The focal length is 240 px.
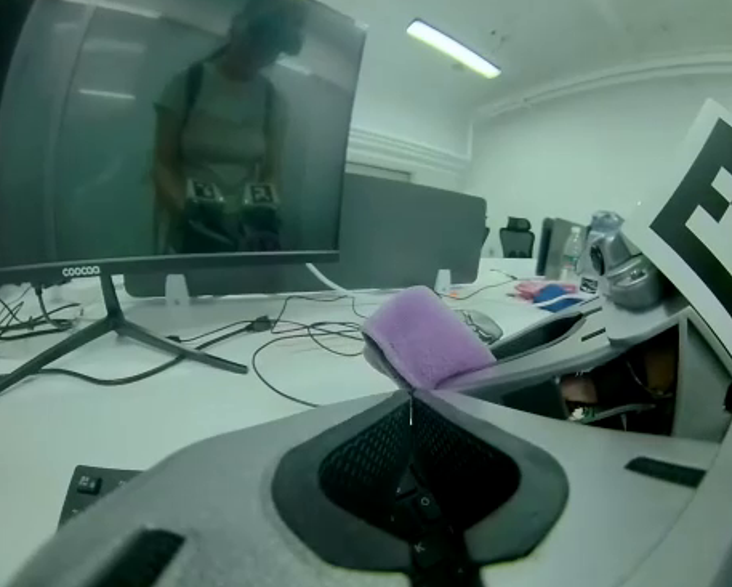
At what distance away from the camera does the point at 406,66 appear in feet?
8.282

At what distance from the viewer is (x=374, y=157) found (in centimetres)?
327.4

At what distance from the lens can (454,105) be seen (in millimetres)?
2972

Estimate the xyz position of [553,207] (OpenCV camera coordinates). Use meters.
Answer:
(2.245, -1.021, 2.292)

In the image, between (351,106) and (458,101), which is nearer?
(351,106)

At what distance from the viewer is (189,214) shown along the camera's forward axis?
232 millimetres

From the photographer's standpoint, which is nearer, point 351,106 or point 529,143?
point 351,106

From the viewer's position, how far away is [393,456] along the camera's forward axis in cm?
8.9

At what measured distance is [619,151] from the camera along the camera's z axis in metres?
1.466

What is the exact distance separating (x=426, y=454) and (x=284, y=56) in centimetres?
39.5

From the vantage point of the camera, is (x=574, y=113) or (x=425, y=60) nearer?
(x=574, y=113)

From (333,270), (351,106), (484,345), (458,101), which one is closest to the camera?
(484,345)

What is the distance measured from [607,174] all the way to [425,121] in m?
2.556

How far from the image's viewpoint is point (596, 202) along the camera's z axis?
1.827 m

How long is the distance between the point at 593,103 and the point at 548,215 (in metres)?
1.517

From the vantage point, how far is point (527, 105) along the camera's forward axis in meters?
2.255

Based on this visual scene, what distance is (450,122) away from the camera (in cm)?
306.6

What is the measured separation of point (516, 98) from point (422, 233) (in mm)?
3561

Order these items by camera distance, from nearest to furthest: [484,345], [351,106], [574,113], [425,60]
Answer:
1. [484,345]
2. [351,106]
3. [574,113]
4. [425,60]

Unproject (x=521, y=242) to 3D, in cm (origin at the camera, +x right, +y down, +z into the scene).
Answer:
(177.6, -56.6, 239.7)

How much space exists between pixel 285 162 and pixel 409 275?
368 mm

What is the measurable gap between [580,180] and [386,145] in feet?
8.361

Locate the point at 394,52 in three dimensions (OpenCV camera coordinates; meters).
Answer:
(0.256, -3.119, 2.279)
